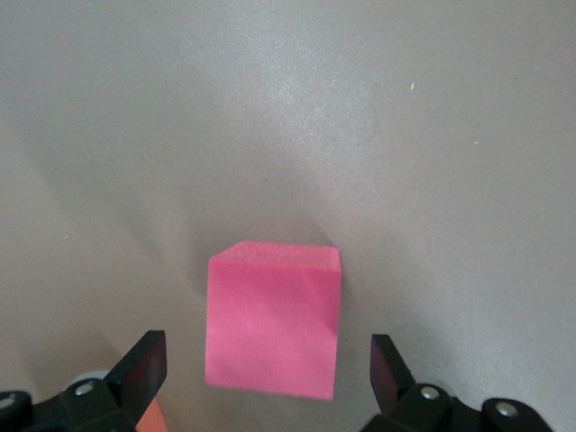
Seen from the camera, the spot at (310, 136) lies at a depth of 207 millimeters.
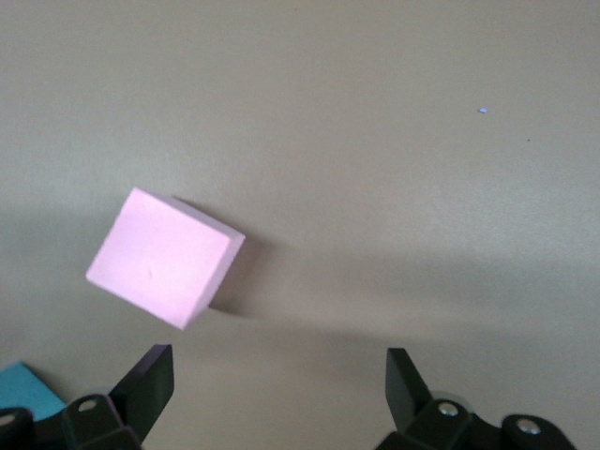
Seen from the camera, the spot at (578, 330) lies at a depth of 265 millimeters.
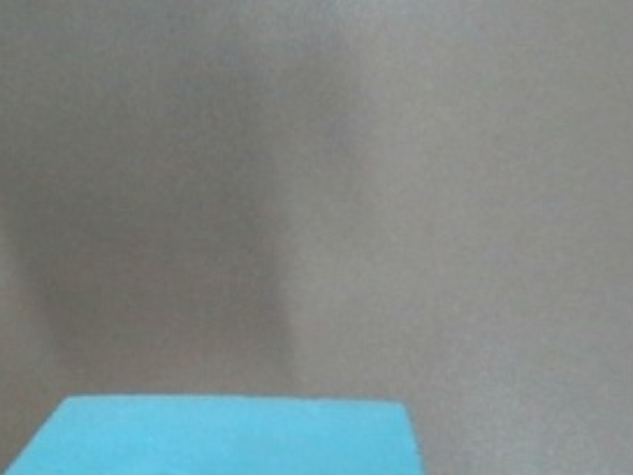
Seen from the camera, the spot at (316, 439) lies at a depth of 143 millimeters.
